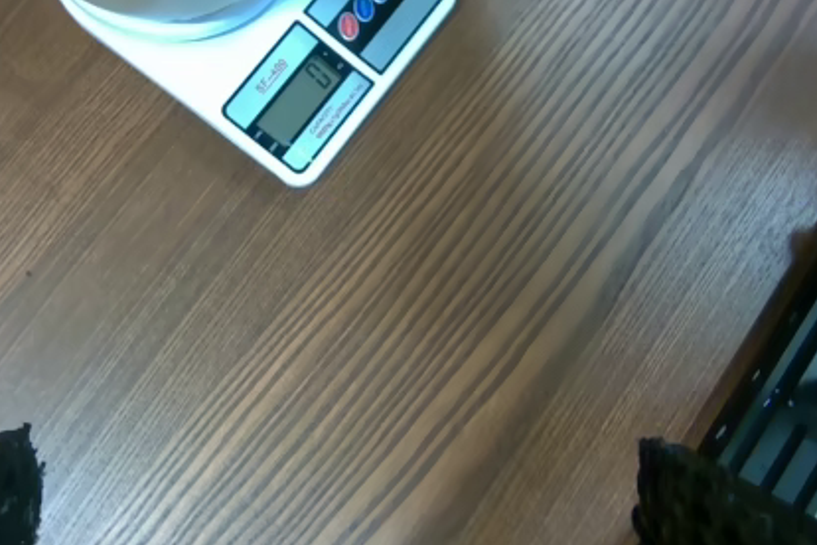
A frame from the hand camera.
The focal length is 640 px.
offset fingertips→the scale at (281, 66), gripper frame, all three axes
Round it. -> 4 cm to the left, 1 cm up, 28 cm forward.
